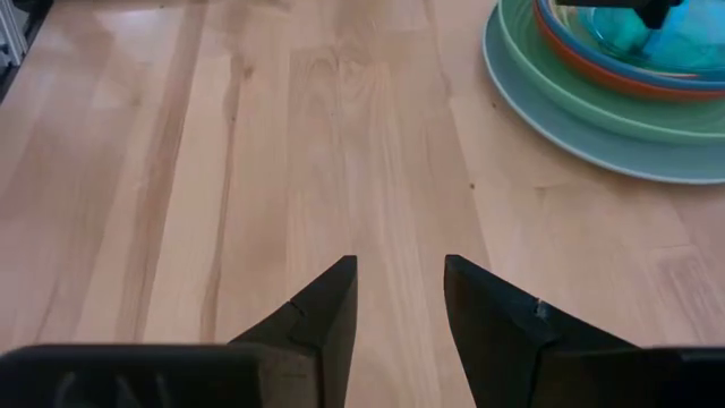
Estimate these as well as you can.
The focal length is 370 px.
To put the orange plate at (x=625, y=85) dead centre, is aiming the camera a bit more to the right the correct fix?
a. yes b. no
a
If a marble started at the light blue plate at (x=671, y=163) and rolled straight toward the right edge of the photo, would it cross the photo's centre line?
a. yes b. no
b
